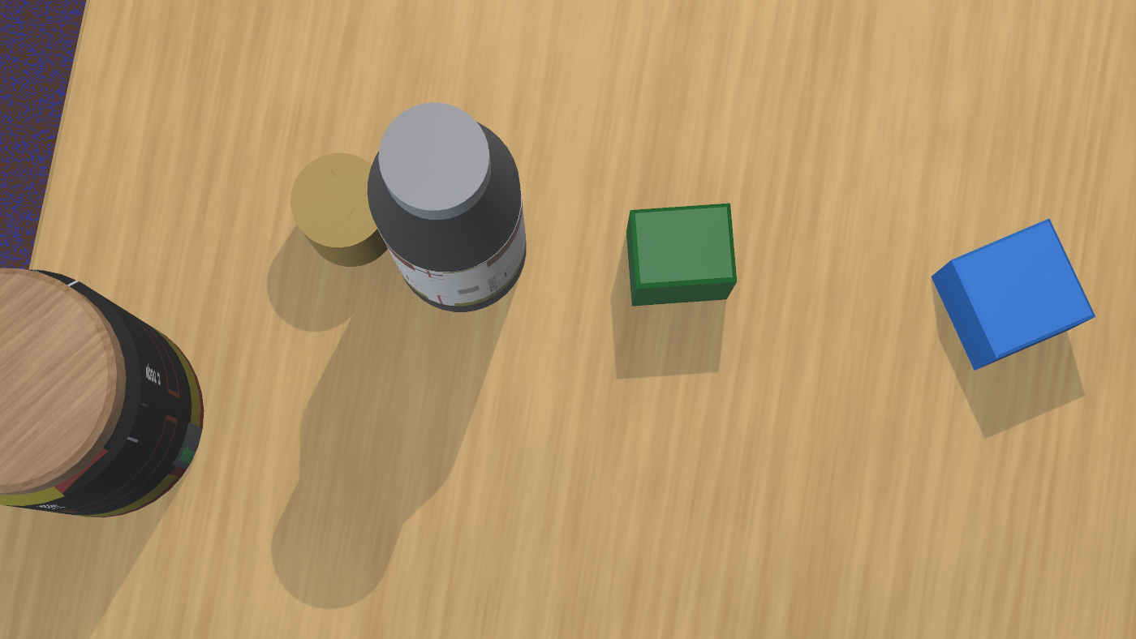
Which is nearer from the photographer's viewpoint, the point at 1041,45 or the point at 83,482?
the point at 83,482

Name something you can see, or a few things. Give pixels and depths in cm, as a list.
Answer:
- block (681, 254): 59.9 cm

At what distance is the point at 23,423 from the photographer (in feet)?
1.676

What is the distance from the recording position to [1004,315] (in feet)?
1.974

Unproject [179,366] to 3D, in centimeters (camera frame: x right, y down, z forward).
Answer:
(-12.5, 1.5, 60.0)

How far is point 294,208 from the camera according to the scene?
23.79 inches

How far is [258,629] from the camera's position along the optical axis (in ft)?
2.040

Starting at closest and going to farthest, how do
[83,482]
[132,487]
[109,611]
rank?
[83,482] < [132,487] < [109,611]

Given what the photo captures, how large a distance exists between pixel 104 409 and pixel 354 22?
19.7 centimetres

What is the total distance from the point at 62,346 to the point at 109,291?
0.414 ft

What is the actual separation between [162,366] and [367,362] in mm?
86

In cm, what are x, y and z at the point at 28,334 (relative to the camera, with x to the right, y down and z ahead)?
(-14.9, 0.4, 51.4)

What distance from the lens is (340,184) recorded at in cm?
60.5

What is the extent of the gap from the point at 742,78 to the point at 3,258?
835 millimetres

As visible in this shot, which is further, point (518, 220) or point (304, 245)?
point (304, 245)

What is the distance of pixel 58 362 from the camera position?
51.3 centimetres

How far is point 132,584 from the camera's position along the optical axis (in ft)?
2.046

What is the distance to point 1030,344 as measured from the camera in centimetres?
60.1
